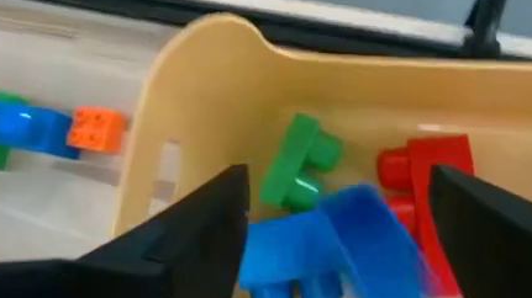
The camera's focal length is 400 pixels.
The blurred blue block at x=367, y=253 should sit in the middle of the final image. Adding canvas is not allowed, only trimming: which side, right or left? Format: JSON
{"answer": "left"}
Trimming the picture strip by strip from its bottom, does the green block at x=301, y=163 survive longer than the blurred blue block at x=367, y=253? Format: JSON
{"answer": "yes"}
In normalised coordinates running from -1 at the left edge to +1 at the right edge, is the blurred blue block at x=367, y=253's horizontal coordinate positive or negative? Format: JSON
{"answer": "positive"}
